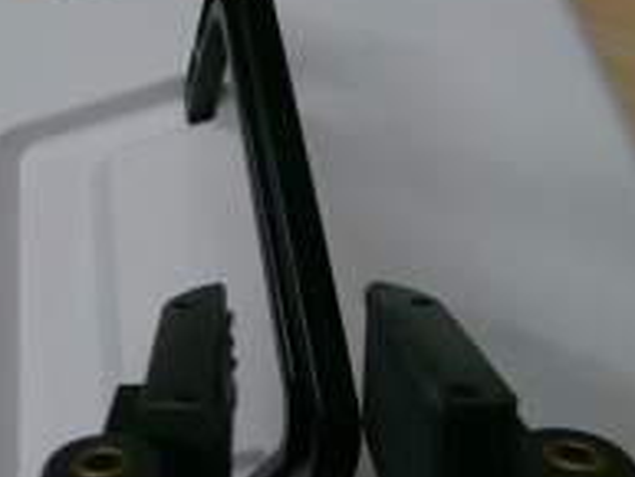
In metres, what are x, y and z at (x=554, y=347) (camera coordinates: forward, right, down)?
(0.137, 0.043, 0.020)

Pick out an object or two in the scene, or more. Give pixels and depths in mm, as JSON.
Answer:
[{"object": "lid", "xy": [560, 228], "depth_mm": 147}, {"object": "handle", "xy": [278, 179], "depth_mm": 90}]

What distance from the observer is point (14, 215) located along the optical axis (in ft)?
0.571

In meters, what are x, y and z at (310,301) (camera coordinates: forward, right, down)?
(0.082, -0.001, 0.007)

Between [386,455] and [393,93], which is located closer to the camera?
[386,455]

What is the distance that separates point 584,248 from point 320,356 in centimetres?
8.3

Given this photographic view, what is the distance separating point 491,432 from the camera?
2.82 inches

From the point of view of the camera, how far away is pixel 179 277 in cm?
15.9

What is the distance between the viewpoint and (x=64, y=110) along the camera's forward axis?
180 millimetres

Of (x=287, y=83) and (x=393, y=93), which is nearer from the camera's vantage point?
(x=287, y=83)

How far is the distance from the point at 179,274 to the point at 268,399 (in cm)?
4.0

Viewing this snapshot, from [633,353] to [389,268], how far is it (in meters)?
0.047

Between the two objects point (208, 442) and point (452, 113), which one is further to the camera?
point (452, 113)

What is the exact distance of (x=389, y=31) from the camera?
176mm

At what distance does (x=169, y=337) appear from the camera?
0.085 m

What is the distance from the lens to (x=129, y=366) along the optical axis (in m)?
0.152

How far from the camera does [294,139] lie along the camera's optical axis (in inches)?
3.66

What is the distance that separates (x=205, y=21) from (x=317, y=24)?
43mm
